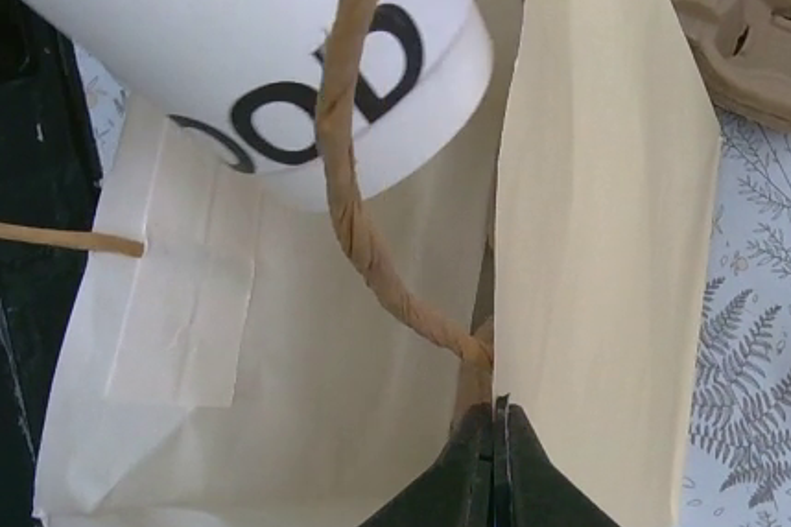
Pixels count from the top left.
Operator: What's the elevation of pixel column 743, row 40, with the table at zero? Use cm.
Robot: 2.7 cm
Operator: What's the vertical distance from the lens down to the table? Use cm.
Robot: 43.0 cm
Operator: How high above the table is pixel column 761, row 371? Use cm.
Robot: 0.0 cm
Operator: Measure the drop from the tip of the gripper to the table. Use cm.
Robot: 28.0 cm
